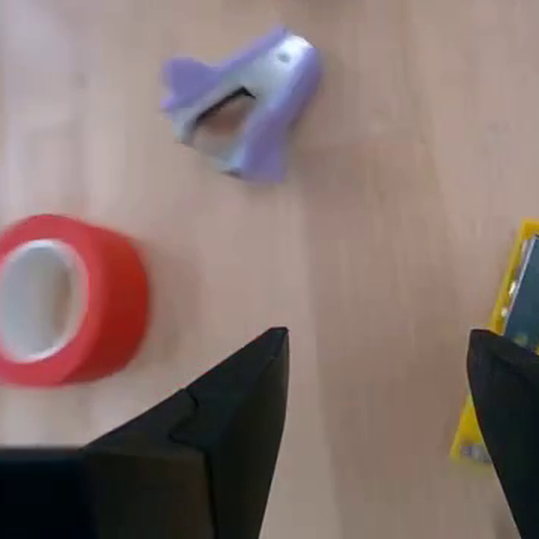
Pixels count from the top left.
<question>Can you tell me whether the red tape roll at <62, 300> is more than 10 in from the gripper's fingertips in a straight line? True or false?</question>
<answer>false</answer>
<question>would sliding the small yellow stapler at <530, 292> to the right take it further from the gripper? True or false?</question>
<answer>true</answer>
